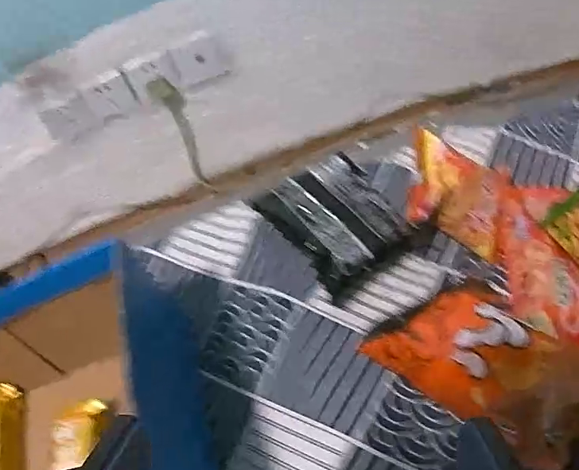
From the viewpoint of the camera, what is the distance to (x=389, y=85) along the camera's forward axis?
910 mm

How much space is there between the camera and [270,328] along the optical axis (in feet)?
1.11

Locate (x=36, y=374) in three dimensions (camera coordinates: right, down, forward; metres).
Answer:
(-0.215, 0.112, 0.362)

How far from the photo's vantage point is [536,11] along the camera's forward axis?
2.684ft

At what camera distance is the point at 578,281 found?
0.29 metres

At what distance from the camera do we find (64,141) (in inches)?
32.62

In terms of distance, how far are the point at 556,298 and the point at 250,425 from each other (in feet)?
0.73

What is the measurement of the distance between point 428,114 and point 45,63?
2.412 feet

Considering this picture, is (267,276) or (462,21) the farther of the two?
(462,21)

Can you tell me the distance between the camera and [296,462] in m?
0.28

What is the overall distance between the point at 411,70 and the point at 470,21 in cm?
15.4

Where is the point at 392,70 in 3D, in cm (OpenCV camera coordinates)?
(19.3, -31.7, 88.2)

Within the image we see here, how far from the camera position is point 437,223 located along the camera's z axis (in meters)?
0.34

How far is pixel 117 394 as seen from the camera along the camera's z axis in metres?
0.36

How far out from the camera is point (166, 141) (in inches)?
35.13

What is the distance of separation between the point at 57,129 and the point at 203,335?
63.0 centimetres

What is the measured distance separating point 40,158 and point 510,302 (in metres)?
0.84

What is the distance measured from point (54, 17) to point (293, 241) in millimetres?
597

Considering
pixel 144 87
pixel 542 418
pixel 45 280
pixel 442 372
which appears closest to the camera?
pixel 542 418

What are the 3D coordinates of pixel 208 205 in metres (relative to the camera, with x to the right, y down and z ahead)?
(-0.163, -0.061, 0.983)

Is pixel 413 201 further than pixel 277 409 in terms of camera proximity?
Yes

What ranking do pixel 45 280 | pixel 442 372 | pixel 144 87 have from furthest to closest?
pixel 144 87, pixel 45 280, pixel 442 372

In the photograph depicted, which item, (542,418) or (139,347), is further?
(139,347)
